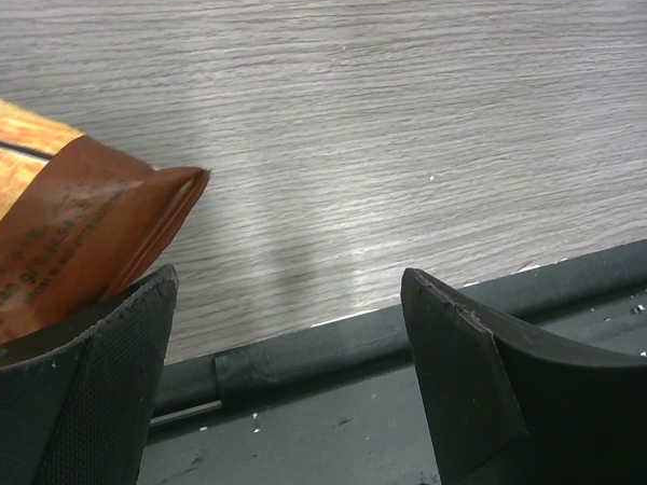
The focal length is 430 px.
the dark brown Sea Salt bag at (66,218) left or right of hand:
left
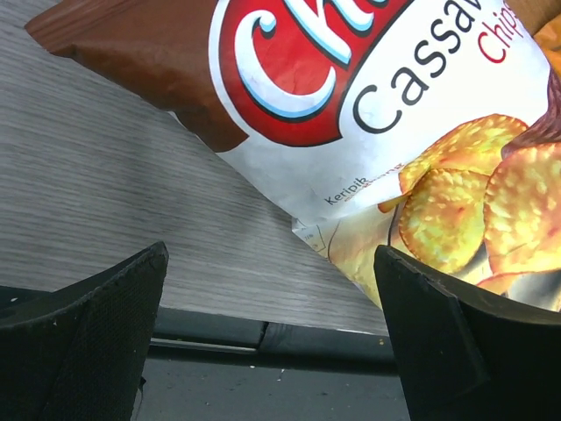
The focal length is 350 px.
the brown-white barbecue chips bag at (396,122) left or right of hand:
right
